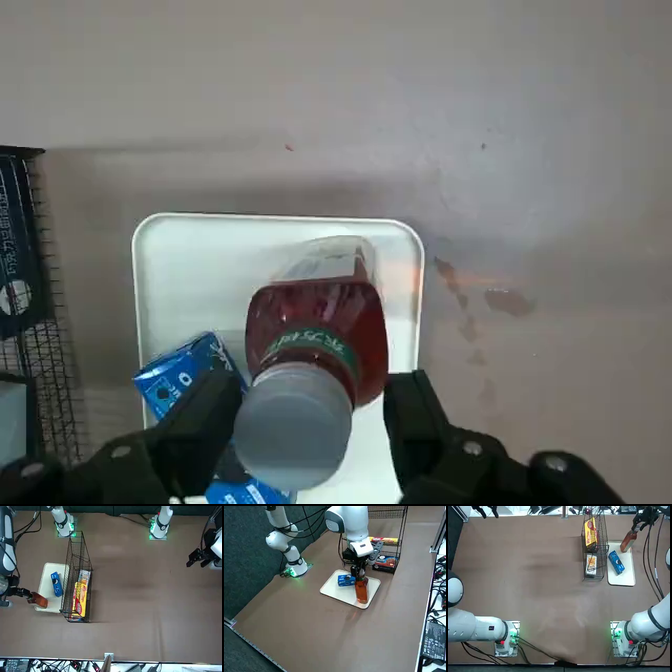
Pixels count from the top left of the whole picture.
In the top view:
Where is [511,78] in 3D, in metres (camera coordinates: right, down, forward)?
(0.145, -0.149, 0.338)

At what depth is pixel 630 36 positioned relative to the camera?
327 mm

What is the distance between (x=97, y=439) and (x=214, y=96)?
0.372 meters

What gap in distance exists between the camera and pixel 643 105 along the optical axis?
33.5 cm

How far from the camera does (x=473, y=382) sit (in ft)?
1.275

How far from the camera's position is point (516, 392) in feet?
1.271

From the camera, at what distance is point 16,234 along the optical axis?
35.4 centimetres

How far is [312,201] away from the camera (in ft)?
1.203

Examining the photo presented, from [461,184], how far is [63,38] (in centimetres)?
37.3

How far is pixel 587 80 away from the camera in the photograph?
1.098 ft

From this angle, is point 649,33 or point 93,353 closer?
point 649,33

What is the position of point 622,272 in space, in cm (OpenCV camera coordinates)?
(25.4, 1.5, 36.1)

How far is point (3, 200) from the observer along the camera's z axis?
342 millimetres

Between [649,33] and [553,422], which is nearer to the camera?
[649,33]

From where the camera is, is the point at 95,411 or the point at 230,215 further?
the point at 95,411

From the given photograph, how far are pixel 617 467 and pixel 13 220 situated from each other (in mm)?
607

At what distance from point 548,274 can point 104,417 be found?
0.463m
